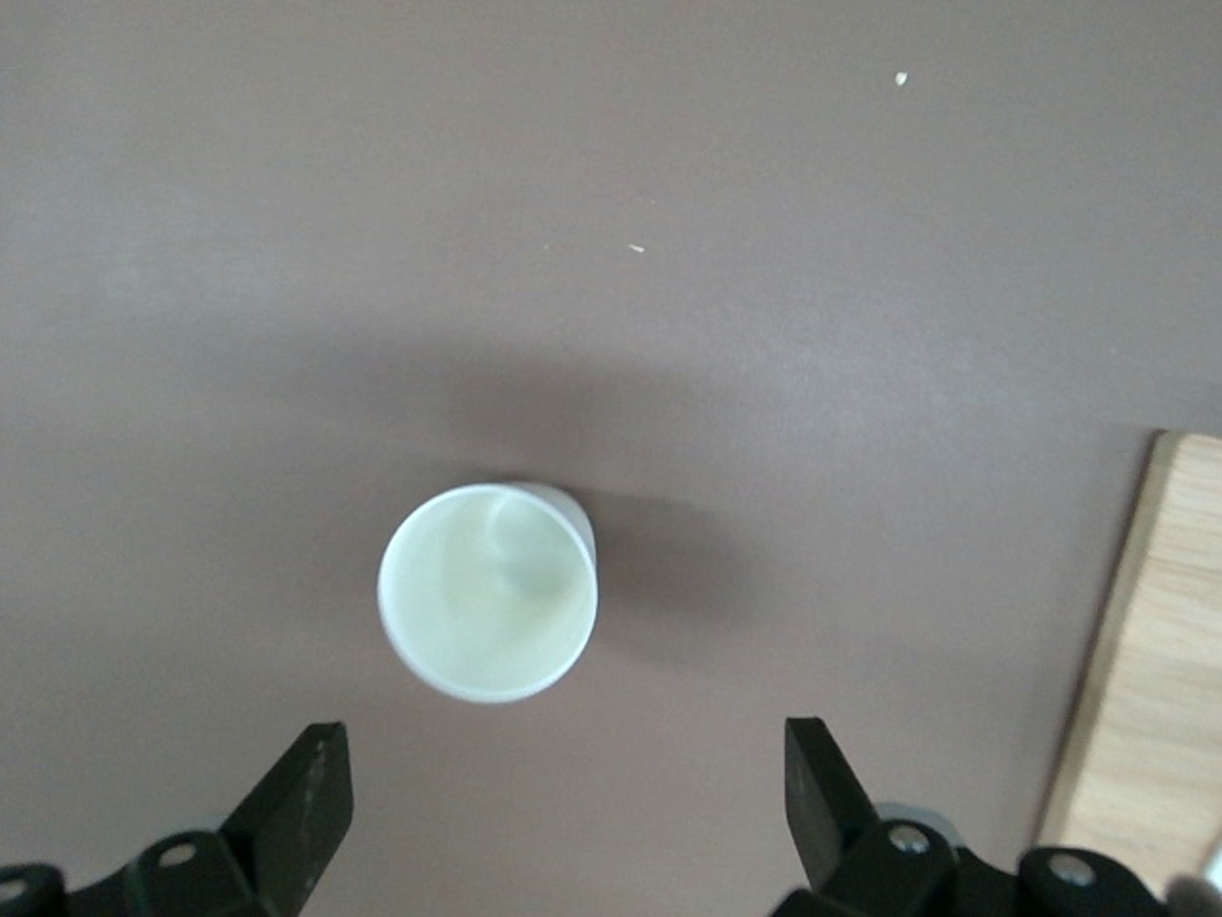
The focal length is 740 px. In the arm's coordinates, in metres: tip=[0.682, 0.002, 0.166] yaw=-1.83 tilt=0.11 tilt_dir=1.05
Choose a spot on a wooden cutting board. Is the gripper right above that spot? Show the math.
Wooden cutting board: pixel (1135, 797)
Spot straight below the gripper: (628, 562)
Gap right in the picture: about 0.212 m
Gap up in the picture: about -0.095 m
Picture right, in the arm's axes = (cos(yaw), sin(yaw)) = (cos(-1.83), sin(-1.83)) = (-0.256, -0.967)
Picture up, in the arm's axes = (-sin(yaw), cos(yaw)) = (0.967, -0.256)
Move = gap right * picture right + gap up * picture up = 0.212 * (-0.256, -0.967) + (-0.095) * (0.967, -0.256) = (-0.146, -0.181) m
New position = tip + move = (0.682, 0.002) + (-0.146, -0.181) = (0.536, -0.179) m
Distance to move = sqrt((-0.146)^2 + (-0.181)^2) = 0.233 m
Lined up (within 0.02 m)? 0.233 >= 0.02, so no
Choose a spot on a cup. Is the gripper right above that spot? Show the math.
Cup: pixel (489, 574)
Spot straight below the gripper: (628, 562)
Gap right in the picture: about -0.062 m
Gap up in the picture: about -0.006 m
Picture right, in the arm's axes = (cos(yaw), sin(yaw)) = (cos(-1.83), sin(-1.83)) = (-0.256, -0.967)
Picture up, in the arm's axes = (-sin(yaw), cos(yaw)) = (0.967, -0.256)
Move = gap right * picture right + gap up * picture up = -0.062 * (-0.256, -0.967) + (-0.006) * (0.967, -0.256) = (0.010, 0.061) m
New position = tip + move = (0.682, 0.002) + (0.010, 0.061) = (0.692, 0.063) m
Distance to move = sqrt(0.010^2 + 0.061^2) = 0.062 m
Lined up (within 0.02 m)? 0.062 >= 0.02, so no
